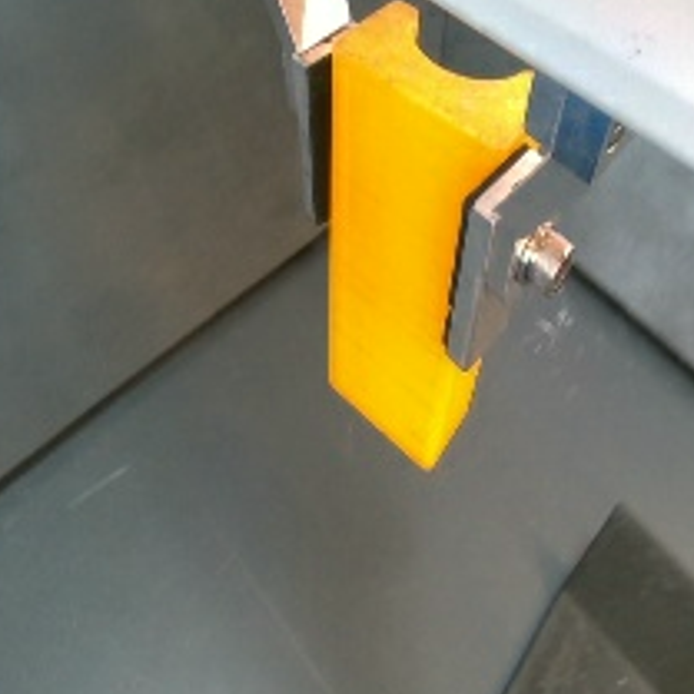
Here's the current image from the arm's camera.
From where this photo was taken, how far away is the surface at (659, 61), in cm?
6.4 centimeters.

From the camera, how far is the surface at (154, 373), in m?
0.285 meters.

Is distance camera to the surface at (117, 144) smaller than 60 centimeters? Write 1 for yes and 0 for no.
1

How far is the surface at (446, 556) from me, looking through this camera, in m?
0.250 meters.

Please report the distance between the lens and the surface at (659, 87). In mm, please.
64 millimeters.

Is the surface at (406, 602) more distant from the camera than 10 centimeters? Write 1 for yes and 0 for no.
1

